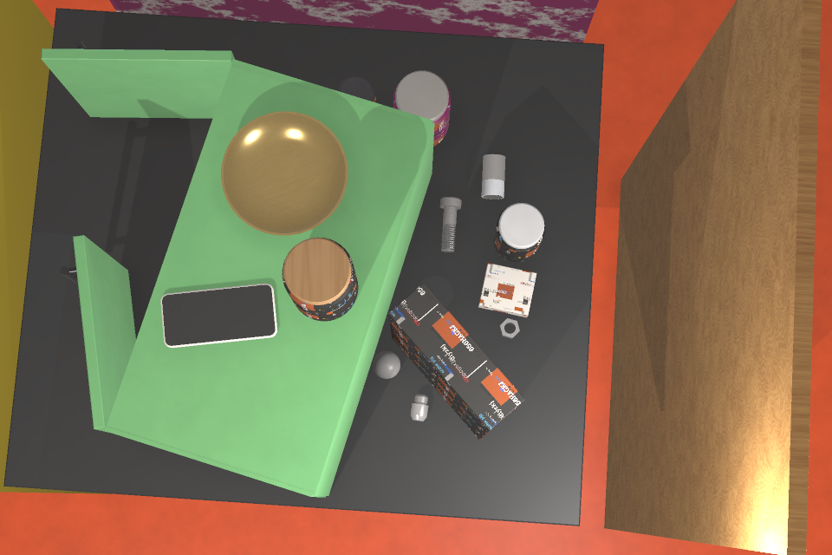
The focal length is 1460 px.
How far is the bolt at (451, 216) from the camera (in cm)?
213.6
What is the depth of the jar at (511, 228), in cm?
199.6
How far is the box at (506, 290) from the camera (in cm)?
207.3
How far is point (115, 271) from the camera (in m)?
2.033
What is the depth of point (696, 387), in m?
2.097
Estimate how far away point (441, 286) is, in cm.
212.1
